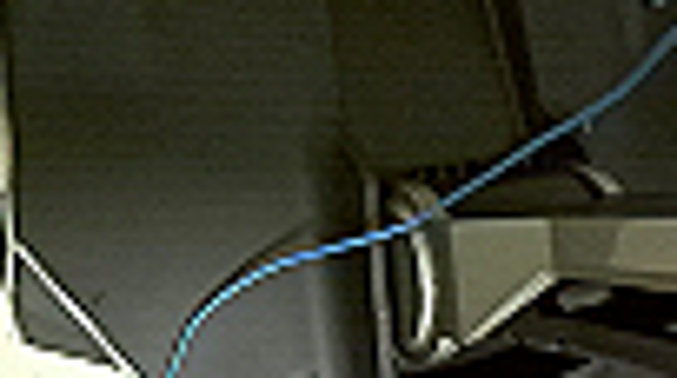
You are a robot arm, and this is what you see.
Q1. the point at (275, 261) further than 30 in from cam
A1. no

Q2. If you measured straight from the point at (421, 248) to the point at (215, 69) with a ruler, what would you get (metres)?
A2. ~0.196 m

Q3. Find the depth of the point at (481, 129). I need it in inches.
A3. ~21.1 in

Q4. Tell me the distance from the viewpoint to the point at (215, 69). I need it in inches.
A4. ~17.3 in

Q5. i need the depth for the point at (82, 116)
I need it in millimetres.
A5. ~415 mm

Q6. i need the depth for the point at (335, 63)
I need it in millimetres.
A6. ~495 mm

